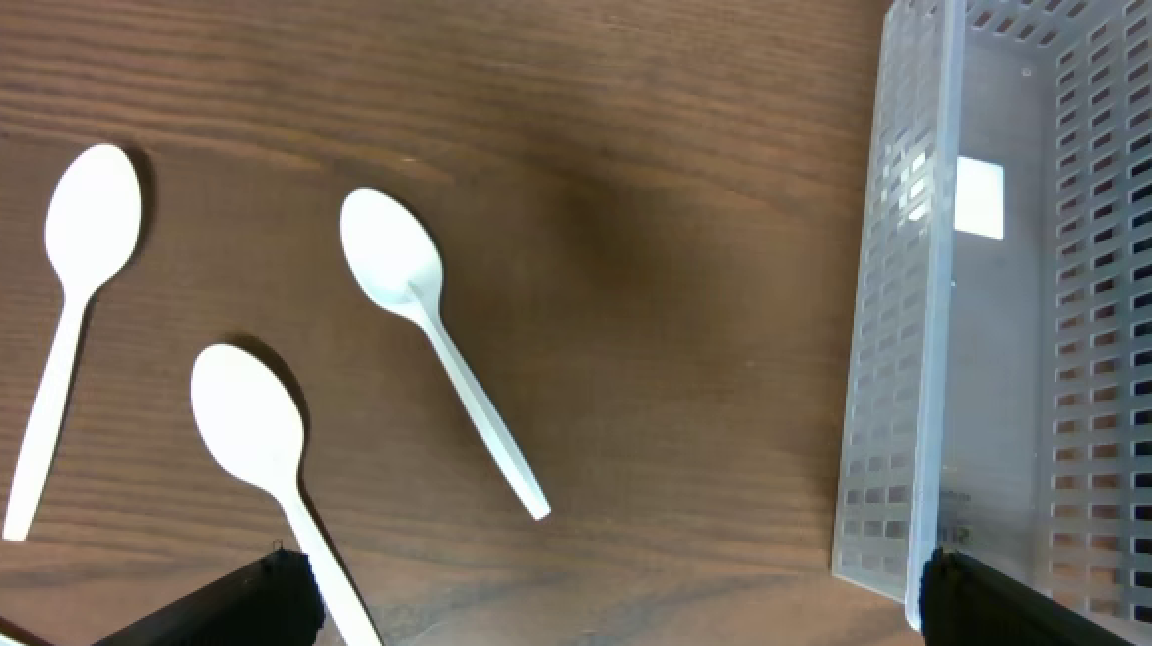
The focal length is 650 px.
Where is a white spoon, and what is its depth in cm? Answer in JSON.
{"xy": [96, 201], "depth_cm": 28.5}
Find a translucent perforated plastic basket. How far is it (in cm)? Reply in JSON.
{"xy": [1041, 444], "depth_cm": 32.5}
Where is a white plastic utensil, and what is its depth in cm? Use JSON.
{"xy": [241, 404], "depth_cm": 27.8}
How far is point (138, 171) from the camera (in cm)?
29.8
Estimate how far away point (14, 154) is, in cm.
29.2
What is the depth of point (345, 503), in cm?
27.9
